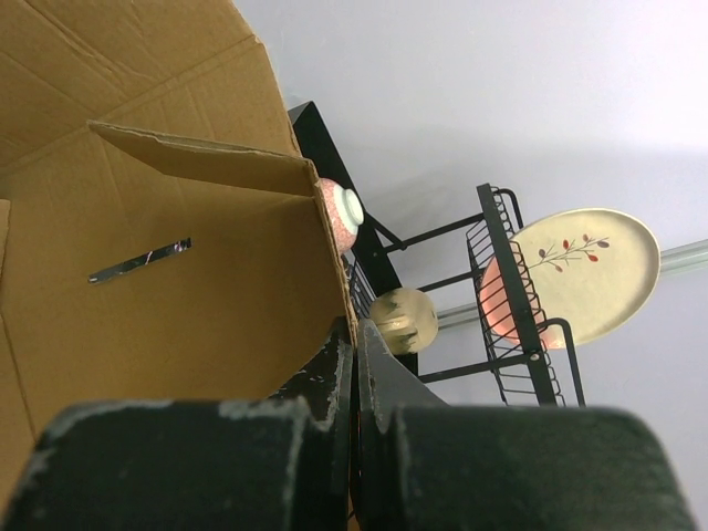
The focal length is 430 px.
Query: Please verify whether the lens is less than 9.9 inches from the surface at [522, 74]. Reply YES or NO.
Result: NO.
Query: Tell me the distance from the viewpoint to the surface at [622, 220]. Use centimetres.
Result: 47.2 centimetres.
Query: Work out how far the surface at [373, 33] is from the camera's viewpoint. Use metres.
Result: 0.528 metres.
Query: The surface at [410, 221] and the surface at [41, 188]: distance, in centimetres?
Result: 57.1 centimetres.
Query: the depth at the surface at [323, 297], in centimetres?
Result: 17.1 centimetres.
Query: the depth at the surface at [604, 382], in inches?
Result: 24.4 inches.
